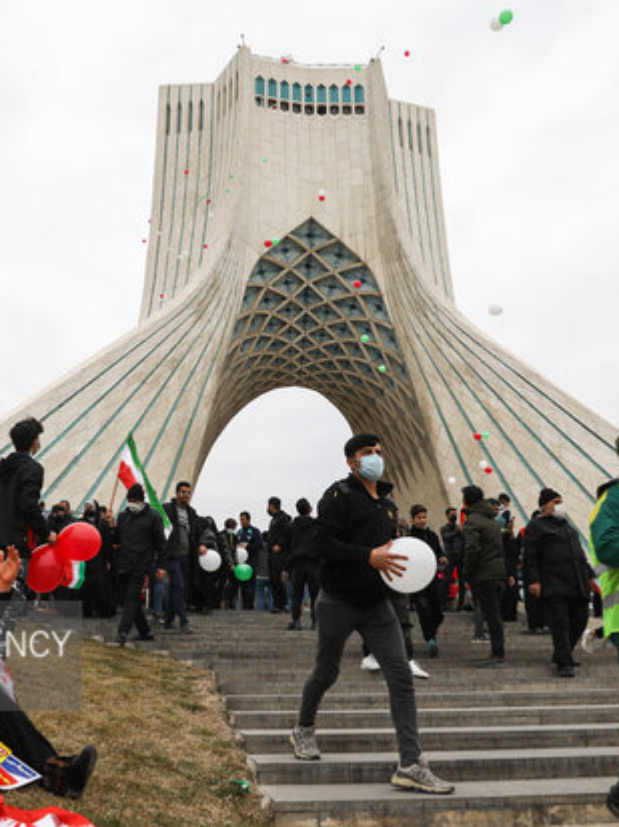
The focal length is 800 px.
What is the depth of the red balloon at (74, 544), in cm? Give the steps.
Edge pixels: (54, 544), (101, 543)
Real span ≈ 20.8 cm
Apparent span = √((101 − 54)² + (544 − 543)²) = 47 px
Distance from the camera = focal length × real span ÷ apparent span = 800 × 20.8 ÷ 47 = 354.0 cm
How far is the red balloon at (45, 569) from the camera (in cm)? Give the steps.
Edge pixels: (47, 544), (47, 593)
Real span ≈ 21.6 cm
Apparent span = 593 − 544 = 49 px
Distance from the camera = focal length × real span ÷ apparent span = 800 × 21.6 ÷ 49 = 352.7 cm
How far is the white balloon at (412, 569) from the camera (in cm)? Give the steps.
Edge pixels: (408, 536), (408, 594)
Real span ≈ 21.7 cm
Apparent span = 594 − 536 = 58 px
Distance from the camera = focal length × real span ÷ apparent span = 800 × 21.7 ÷ 58 = 299.3 cm
